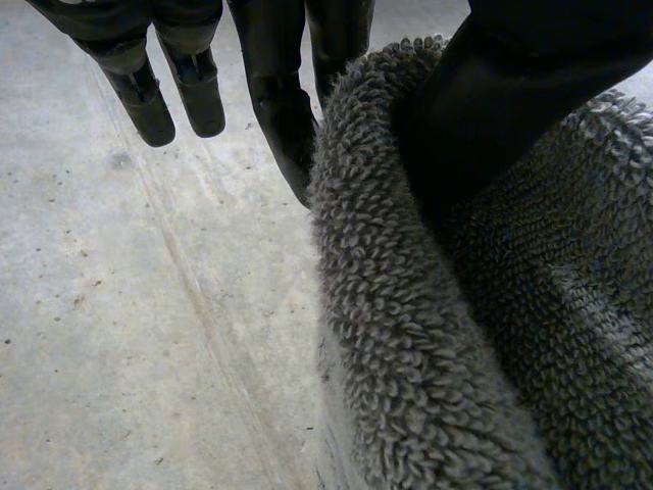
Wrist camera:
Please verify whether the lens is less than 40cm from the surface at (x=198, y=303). no
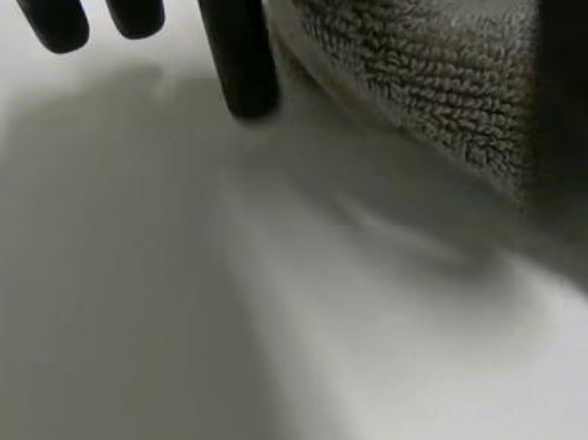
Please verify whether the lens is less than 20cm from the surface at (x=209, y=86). no
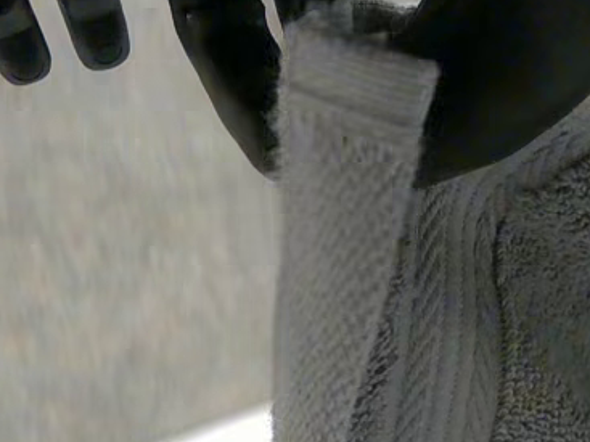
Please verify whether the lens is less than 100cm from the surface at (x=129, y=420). yes
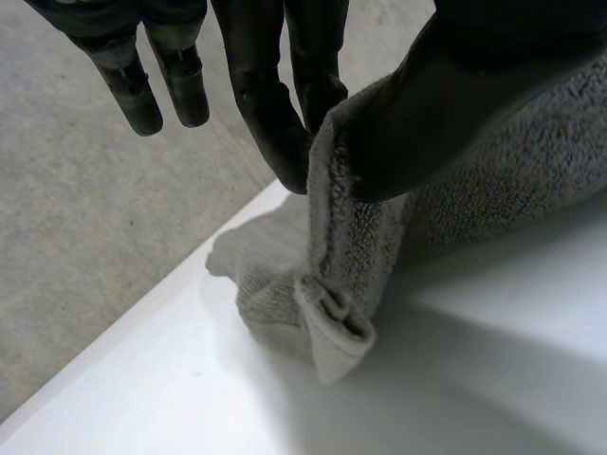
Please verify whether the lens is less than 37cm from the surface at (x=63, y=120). no
